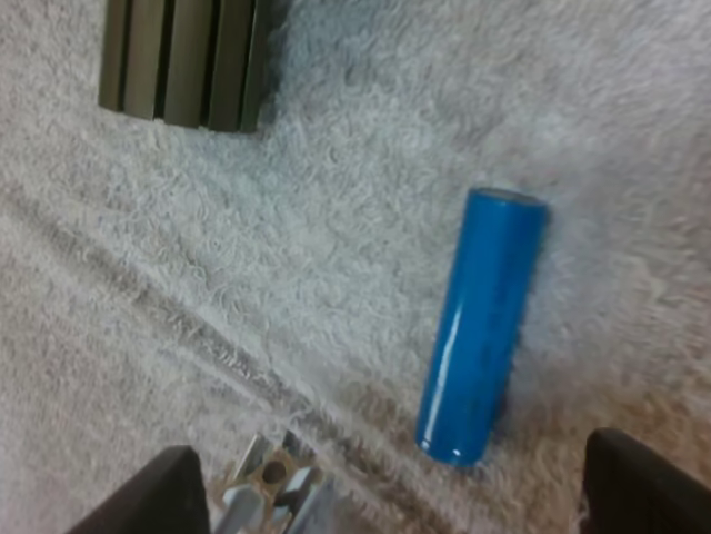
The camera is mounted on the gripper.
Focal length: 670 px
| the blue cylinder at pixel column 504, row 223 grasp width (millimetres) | 18 |
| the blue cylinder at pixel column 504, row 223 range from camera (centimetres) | 14.8 |
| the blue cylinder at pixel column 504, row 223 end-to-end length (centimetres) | 6.5 |
